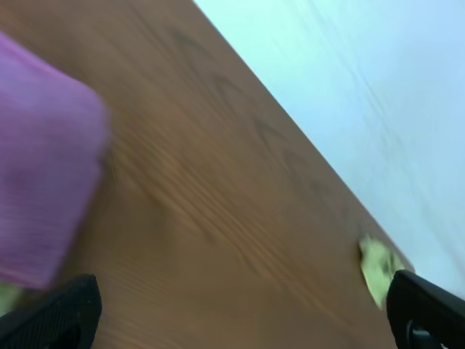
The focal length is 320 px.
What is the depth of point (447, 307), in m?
0.068
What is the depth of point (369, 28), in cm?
54.6
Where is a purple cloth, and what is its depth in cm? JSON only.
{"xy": [16, 127], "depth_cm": 17.8}
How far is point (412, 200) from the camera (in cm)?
86.5
